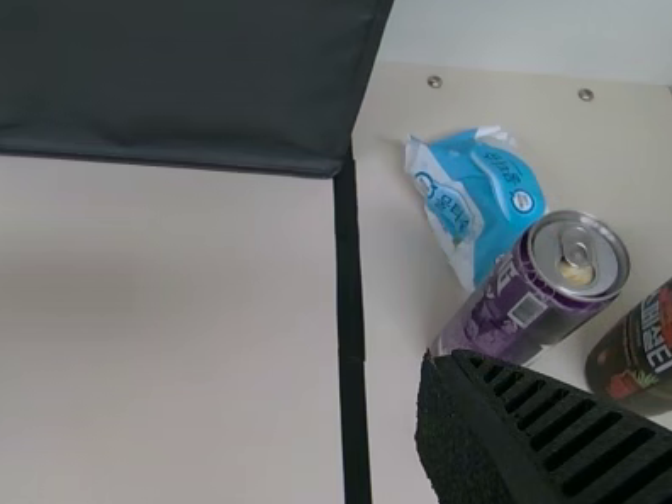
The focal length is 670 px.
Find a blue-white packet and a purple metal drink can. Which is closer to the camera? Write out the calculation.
Blue-white packet: at (481, 192), depth ~ 46.9 cm
Purple metal drink can: at (564, 270), depth ~ 33.8 cm
Depths: 33.8 < 46.9
Closer to the camera: purple metal drink can
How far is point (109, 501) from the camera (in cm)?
41.9
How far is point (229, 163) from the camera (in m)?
0.52
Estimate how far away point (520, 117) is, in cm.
57.9
